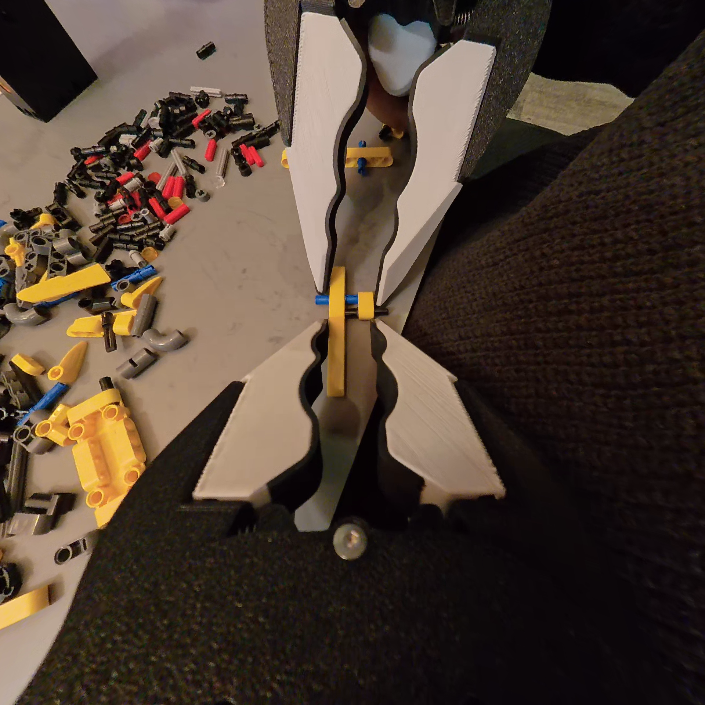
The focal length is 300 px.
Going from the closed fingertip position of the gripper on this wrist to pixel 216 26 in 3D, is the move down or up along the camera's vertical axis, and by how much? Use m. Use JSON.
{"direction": "up", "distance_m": 0.259}

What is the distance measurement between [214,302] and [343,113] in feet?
0.36

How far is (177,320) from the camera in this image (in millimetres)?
162

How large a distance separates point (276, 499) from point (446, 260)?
5.60 inches

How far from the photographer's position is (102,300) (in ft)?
0.52

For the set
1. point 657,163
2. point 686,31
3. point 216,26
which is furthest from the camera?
point 216,26

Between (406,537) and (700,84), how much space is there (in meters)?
0.14

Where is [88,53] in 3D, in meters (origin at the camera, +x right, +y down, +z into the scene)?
(-0.215, -0.244, 0.241)

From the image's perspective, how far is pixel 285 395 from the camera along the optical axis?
89mm

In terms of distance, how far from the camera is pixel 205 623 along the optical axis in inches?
1.68

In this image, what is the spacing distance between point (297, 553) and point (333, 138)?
0.14 meters

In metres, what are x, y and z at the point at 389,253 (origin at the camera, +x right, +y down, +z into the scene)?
(0.017, -0.046, 0.136)

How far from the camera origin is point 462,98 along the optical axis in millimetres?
108

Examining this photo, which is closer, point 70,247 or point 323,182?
point 323,182

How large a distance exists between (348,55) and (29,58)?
24.6 cm

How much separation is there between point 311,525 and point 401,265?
0.12 metres

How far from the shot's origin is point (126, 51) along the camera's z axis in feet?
0.79

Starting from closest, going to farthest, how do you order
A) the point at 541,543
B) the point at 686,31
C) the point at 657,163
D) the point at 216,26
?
the point at 541,543 < the point at 657,163 < the point at 686,31 < the point at 216,26

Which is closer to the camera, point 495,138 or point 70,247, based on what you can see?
point 70,247

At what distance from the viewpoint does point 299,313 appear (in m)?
0.16

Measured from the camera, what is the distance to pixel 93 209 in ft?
0.60

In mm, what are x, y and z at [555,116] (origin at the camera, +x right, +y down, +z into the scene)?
(812, -945, 1185)

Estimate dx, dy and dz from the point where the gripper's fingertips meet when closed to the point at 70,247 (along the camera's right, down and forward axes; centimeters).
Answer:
(-15.6, -4.4, 1.1)

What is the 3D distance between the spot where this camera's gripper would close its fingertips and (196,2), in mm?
342

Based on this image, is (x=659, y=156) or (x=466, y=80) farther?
(x=466, y=80)

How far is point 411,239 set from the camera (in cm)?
13.2

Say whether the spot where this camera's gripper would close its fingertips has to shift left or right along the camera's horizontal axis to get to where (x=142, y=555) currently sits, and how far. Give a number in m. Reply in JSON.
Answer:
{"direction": "left", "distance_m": 0.038}
